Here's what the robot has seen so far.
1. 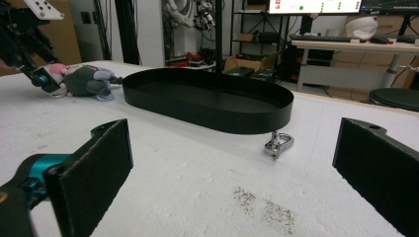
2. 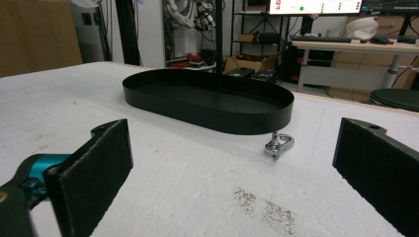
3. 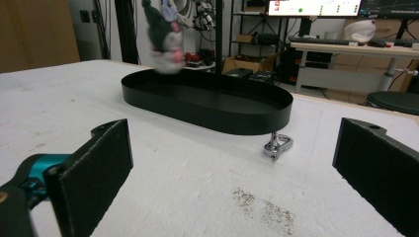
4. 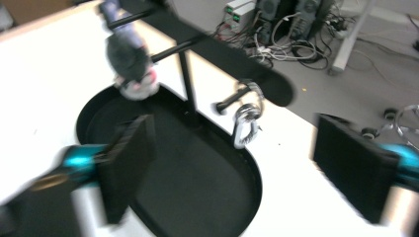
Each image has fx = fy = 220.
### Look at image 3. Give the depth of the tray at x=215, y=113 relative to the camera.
Roughly 26.6cm.

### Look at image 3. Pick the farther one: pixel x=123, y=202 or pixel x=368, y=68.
Pixel x=368, y=68 is further.

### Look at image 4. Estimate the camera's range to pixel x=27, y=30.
Maybe 51.6cm.

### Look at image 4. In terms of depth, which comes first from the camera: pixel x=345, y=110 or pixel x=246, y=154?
Pixel x=246, y=154, I think.

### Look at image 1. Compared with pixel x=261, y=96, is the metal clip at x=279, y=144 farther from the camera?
No.

